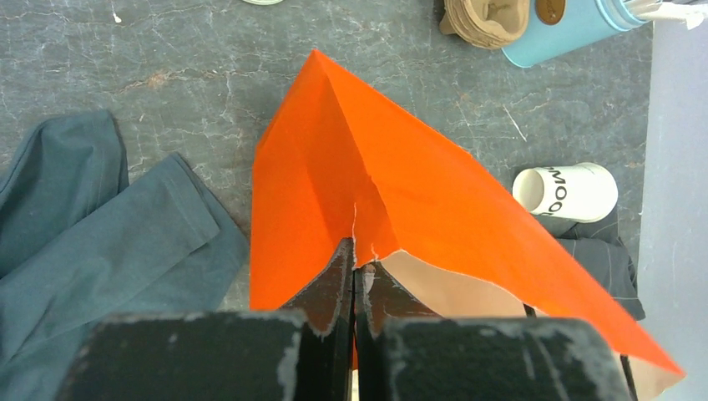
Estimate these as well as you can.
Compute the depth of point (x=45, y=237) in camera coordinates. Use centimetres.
Around 28.2 centimetres.
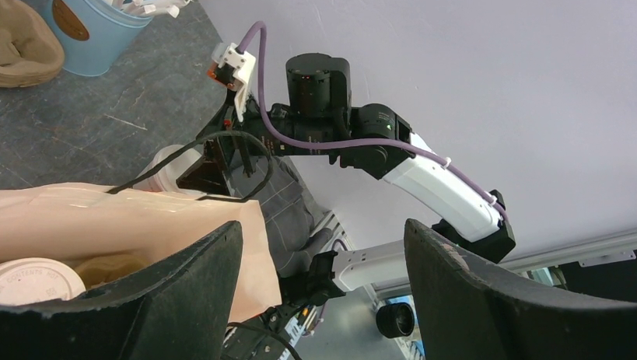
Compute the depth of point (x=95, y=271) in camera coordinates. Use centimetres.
Around 42.3 centimetres.
